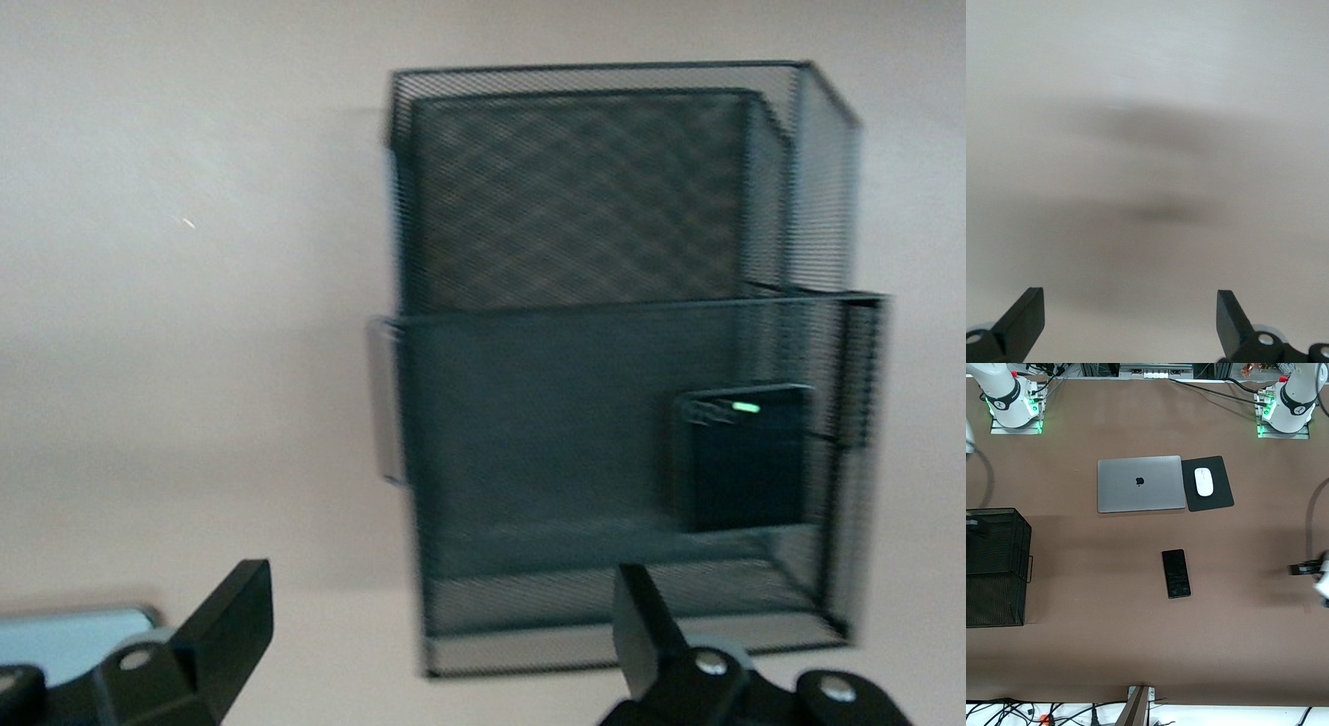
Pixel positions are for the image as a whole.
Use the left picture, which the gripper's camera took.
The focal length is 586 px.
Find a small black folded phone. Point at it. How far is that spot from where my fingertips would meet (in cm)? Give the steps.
Where the fingertips would meet: at (447, 578), depth ≈ 16.4 cm
Small black folded phone: at (741, 455), depth ≈ 31.4 cm
Forward = object depth - fingertip depth = 31.4 - 16.4 = 15.0 cm
Right of the fingertips ≈ 14.8 cm
Down from the fingertips ≈ -1.1 cm
Distance = √(forward² + right² + down²) = √(15.0² + 14.8² + (-1.1)²) = 21.1 cm
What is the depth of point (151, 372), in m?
0.430
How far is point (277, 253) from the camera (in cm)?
41.7
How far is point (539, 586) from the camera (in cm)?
39.0
